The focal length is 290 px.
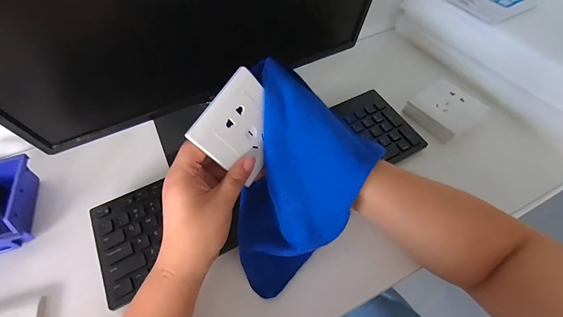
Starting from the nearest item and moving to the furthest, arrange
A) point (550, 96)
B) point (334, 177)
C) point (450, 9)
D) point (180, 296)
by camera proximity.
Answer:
point (180, 296) → point (334, 177) → point (550, 96) → point (450, 9)

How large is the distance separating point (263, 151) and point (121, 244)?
199 mm

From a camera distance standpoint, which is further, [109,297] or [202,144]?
[109,297]

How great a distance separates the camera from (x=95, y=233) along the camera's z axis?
339 millimetres

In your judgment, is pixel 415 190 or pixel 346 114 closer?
pixel 415 190

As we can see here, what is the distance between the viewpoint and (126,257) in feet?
1.05

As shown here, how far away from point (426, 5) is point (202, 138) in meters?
0.47

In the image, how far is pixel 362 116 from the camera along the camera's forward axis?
0.44m

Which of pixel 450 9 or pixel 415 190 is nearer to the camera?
pixel 415 190

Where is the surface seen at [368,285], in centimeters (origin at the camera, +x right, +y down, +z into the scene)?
(10.7, 15.6, 35.2)

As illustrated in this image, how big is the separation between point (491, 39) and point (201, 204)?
47.1 cm

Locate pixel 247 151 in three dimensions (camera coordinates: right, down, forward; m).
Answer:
(-0.034, -0.007, 0.290)

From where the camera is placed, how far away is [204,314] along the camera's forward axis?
12.62 inches

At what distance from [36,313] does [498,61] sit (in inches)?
26.77

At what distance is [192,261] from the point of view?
0.24m

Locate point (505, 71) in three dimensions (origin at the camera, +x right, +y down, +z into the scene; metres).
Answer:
(0.343, -0.133, 0.437)

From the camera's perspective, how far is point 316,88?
2.043 feet

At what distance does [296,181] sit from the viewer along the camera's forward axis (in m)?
0.29

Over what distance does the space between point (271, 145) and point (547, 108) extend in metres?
0.42

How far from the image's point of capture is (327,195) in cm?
28.9

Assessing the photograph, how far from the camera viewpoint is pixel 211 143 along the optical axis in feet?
0.86

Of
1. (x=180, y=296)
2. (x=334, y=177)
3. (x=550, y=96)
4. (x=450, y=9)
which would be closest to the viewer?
(x=180, y=296)

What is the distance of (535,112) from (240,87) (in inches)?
18.14
